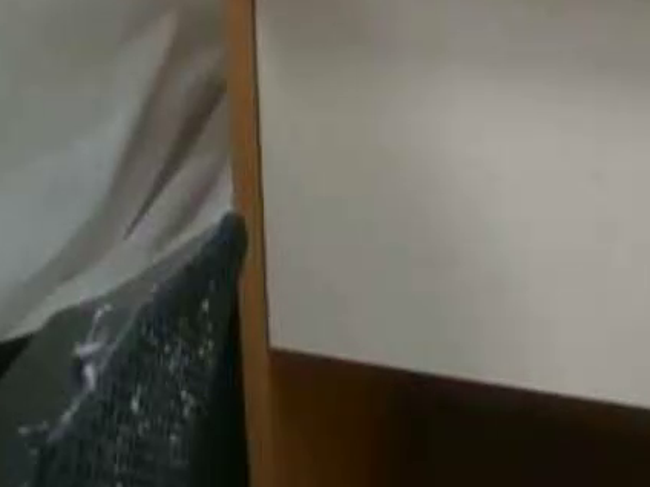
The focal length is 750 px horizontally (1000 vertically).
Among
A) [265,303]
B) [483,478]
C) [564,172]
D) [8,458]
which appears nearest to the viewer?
[8,458]

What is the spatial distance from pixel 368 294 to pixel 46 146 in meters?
0.136

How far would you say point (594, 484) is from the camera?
594 mm

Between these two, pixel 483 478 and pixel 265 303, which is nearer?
pixel 265 303

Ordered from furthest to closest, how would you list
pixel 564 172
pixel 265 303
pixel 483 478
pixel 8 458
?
pixel 483 478 > pixel 265 303 > pixel 564 172 > pixel 8 458

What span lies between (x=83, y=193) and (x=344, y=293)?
0.111 metres

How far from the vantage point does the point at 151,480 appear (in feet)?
0.337

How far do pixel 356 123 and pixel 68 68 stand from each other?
0.381ft

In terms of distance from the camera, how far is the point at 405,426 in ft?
2.038

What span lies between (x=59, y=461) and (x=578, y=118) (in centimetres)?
23.7

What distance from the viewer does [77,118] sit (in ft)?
1.077

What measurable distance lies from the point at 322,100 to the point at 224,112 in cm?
14.6

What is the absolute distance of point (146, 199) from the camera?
0.380m

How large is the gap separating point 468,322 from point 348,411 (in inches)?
6.57

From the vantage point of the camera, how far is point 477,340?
324 millimetres

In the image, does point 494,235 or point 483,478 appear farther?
point 483,478

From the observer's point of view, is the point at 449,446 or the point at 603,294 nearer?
the point at 603,294

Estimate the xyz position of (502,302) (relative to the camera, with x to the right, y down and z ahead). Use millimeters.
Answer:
(77, 19, 315)

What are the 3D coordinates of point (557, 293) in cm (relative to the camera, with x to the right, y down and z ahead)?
(9.8, 1.6, 30.4)

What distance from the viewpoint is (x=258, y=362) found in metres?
0.362

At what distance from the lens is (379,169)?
31.7cm

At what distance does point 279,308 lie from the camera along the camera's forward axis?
1.166ft

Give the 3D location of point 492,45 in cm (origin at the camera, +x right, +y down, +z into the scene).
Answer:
(6.6, -5.8, 28.3)
